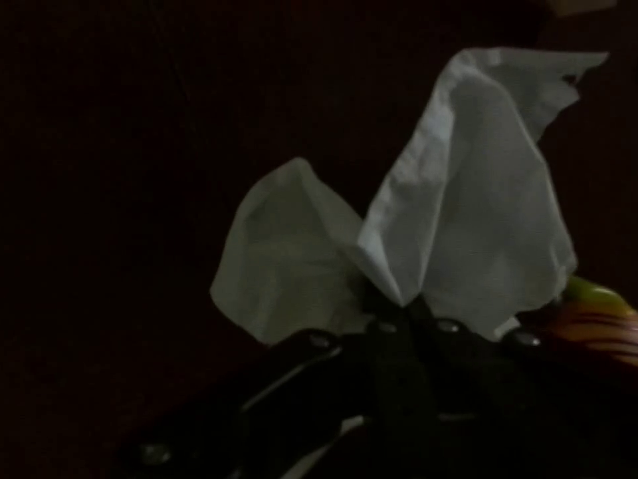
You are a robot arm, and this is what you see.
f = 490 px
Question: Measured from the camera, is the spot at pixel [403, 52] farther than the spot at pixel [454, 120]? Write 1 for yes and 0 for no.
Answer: 1

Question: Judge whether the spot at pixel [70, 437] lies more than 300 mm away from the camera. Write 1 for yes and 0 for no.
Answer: 0

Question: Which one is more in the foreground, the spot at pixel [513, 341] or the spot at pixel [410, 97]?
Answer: The spot at pixel [513, 341].

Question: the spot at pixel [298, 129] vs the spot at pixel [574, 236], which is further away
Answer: The spot at pixel [574, 236].

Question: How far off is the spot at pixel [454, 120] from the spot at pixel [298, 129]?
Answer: 52 mm.

